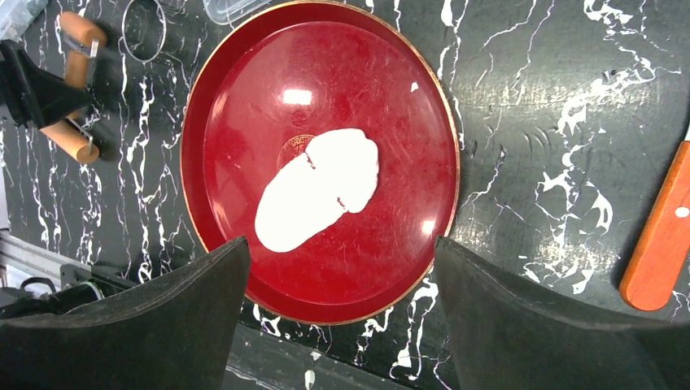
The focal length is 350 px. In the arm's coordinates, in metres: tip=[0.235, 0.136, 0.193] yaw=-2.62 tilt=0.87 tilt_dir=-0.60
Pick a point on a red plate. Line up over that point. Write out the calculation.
Red plate: at (312, 72)
Where the gripper would land: (425, 197)
Gap right in the picture ~ -0.109 m
Gap up in the picture ~ 0.115 m
Picture right, in the arm's axes = (cos(yaw), sin(yaw)) = (cos(-2.62), sin(-2.62)) = (-0.867, -0.498)
Picture up, in the arm's axes = (-sin(yaw), cos(yaw)) = (0.498, -0.867)
Move = gap right * picture right + gap up * picture up = -0.109 * (-0.867, -0.498) + 0.115 * (0.498, -0.867) = (0.152, -0.045) m
New position = tip + move = (0.235, 0.136) + (0.152, -0.045) = (0.387, 0.091) m
Length of the move = sqrt(0.152**2 + (-0.045)**2) = 0.159 m
Lined up before the move (within 0.02 m)? 0.159 >= 0.02, so no
